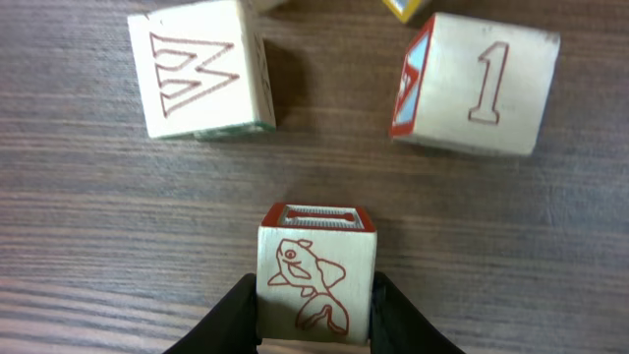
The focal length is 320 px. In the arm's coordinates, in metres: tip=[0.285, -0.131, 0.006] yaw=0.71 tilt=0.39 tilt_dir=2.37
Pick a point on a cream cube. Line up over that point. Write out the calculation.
Cream cube: pixel (479, 63)
Going straight down, the gripper lands at: (311, 291)
Gap right in the picture ≈ 0.039 m
Gap up in the picture ≈ 0.063 m
Picture right, in the arm's axes = (cos(yaw), sin(yaw)) = (cos(0.71), sin(0.71)) = (0.758, 0.652)
Picture up, in the arm's axes = (-sin(yaw), cos(yaw)) = (-0.652, 0.758)
Move = gap right × picture right + gap up × picture up = 0.039 × (0.758, 0.652) + 0.063 × (-0.652, 0.758) = (-0.012, 0.073) m
Target = tip + move = (0.285, -0.131) + (-0.012, 0.073) = (0.273, -0.058) m
Distance to move = √((-0.012)² + 0.073²) = 0.074 m
Lined up already (within 0.02 m)? 0.074 ≥ 0.02, so no
